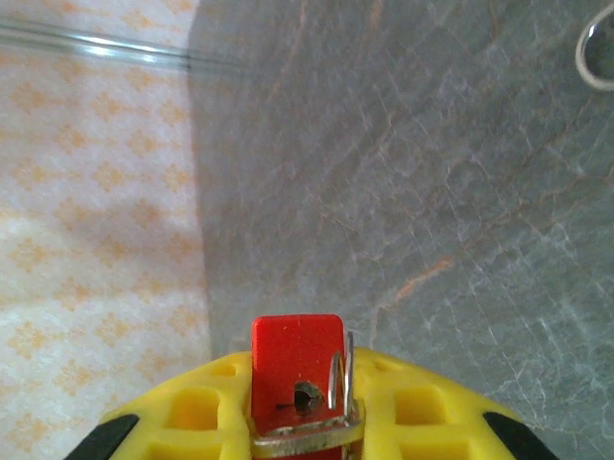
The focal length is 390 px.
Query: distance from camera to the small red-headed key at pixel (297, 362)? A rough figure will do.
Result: It's about 8 cm away.
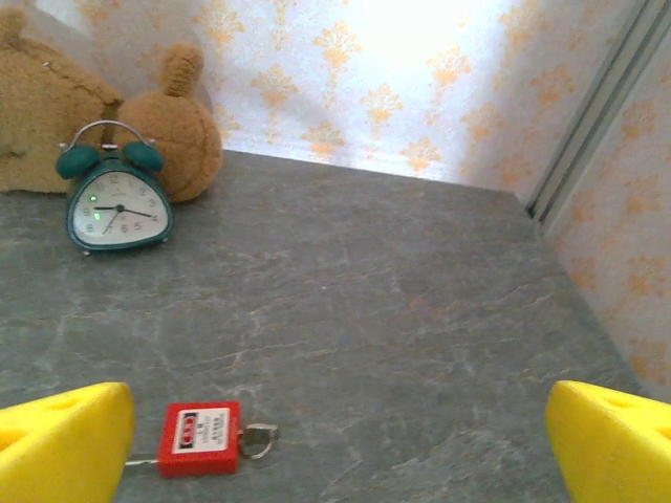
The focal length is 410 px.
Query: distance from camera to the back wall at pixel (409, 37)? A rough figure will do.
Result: It's about 49 cm away.
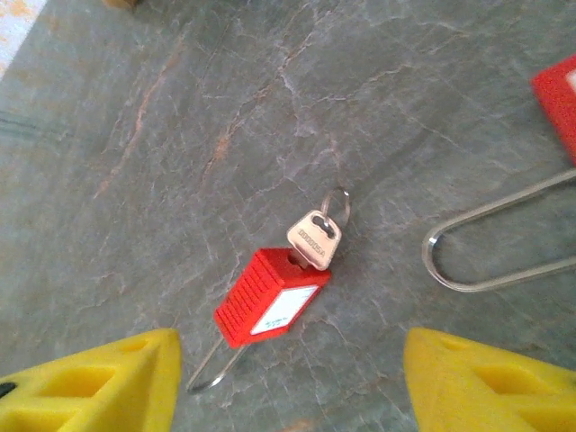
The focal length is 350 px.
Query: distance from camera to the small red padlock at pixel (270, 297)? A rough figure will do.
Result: It's about 15 cm away.
